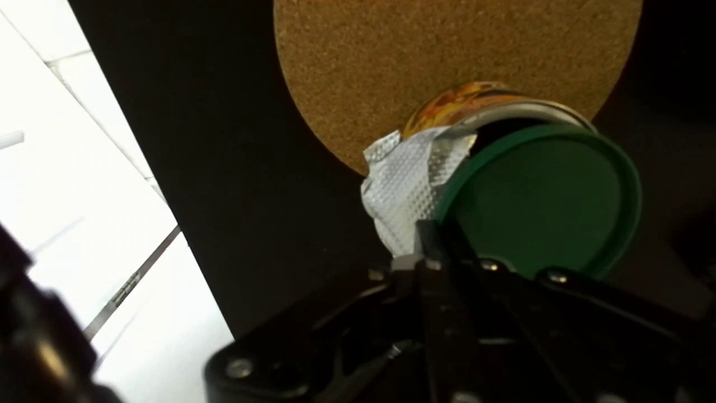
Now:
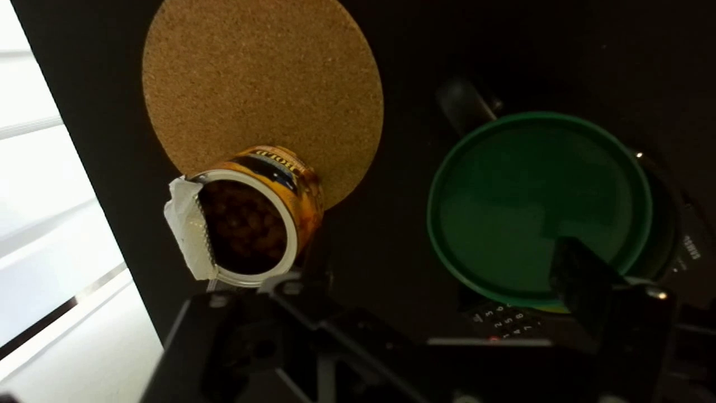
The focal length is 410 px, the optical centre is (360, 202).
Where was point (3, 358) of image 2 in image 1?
out of view
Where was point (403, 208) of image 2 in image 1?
[639, 146]
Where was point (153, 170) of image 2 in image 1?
[275, 152]
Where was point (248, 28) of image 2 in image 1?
out of view
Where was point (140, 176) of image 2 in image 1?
[251, 165]
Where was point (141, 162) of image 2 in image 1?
[256, 143]
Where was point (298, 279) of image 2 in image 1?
on the gripper
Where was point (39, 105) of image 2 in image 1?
out of view
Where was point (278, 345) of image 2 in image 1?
on the gripper
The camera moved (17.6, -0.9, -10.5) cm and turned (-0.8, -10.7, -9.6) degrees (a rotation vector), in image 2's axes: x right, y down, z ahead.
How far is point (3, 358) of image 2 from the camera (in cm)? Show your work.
Same point in image 1: out of view, so can't triangulate
Depth by eye: about 67.6 cm
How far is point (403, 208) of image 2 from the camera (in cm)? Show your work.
Same point in image 1: (639, 146)
Lens distortion: small
With the camera's turn undone = (639, 146) rotated by (0.8, 10.7, 9.6) degrees = (777, 193)
Parallax in x = 777 - 403 = 374 px
Pixels from centre = 777 - 360 = 417 px
Depth = (focal length * move right - pixels from centre * move ahead) / parallax = (410 * 17.6 - 417 * (-10.5)) / 374 = (7216 - (-4378.5)) / 374 = 11594.5 / 374 = 31.0 cm
